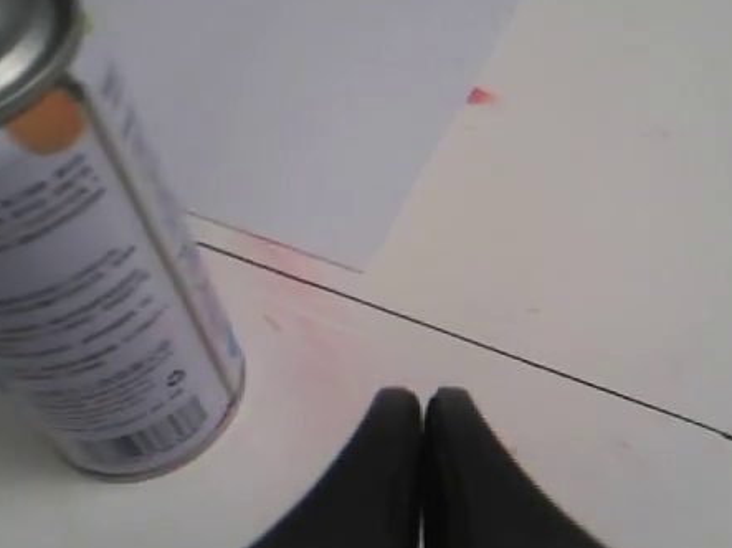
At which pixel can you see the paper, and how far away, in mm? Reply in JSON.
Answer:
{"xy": [296, 65], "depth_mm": 345}

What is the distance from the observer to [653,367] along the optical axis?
0.834 feet

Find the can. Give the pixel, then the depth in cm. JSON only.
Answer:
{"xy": [48, 246], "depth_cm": 15.9}

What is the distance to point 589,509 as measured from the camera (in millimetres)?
230

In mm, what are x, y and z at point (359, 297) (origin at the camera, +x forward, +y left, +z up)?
(273, 2, -8)

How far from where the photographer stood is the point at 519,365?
0.258 meters

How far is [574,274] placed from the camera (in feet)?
0.908

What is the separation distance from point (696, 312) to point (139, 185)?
18.4 cm

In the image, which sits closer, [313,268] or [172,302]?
[172,302]

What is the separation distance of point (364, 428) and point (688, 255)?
8.31 inches

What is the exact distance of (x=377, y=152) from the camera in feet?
1.024

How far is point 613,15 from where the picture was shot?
0.356 m

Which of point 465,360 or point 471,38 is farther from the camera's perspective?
point 471,38

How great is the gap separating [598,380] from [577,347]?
0.013m

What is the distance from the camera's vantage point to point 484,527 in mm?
77

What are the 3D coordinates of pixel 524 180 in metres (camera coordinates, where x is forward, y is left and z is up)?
(0.301, -0.059, 0.035)

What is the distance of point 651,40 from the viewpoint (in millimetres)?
345

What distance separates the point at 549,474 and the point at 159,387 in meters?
0.113

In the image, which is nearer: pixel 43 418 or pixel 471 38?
pixel 43 418
